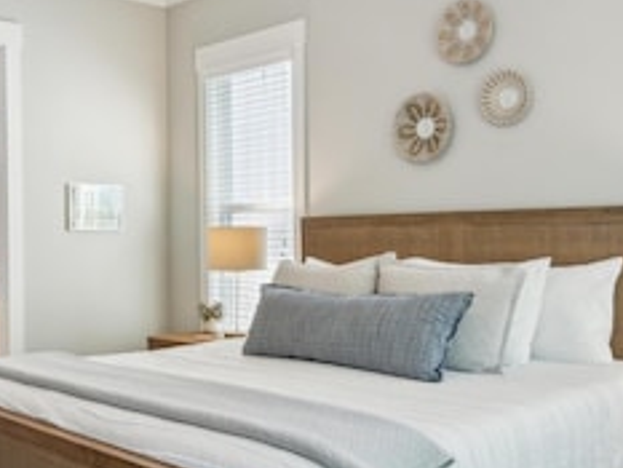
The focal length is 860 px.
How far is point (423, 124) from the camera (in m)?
3.957
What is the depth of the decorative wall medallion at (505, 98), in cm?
364.6
